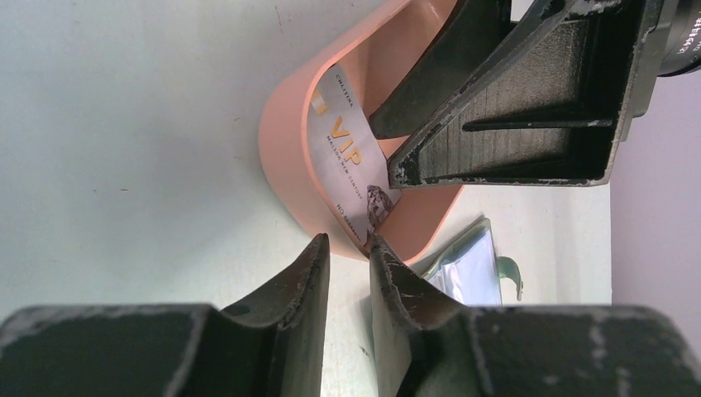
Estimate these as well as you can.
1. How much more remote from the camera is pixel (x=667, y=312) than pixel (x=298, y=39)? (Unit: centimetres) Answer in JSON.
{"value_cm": 45.2}
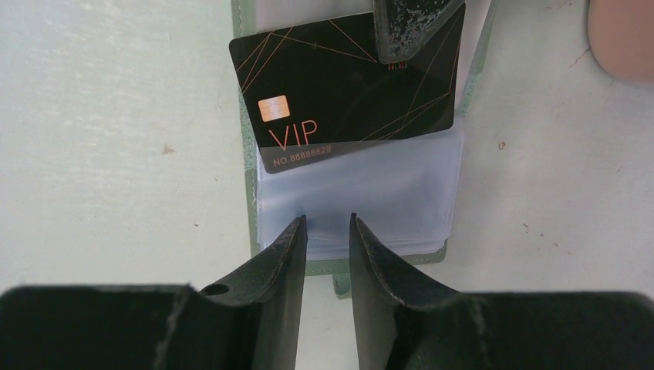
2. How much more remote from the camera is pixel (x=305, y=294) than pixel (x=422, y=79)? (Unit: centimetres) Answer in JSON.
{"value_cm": 5.0}
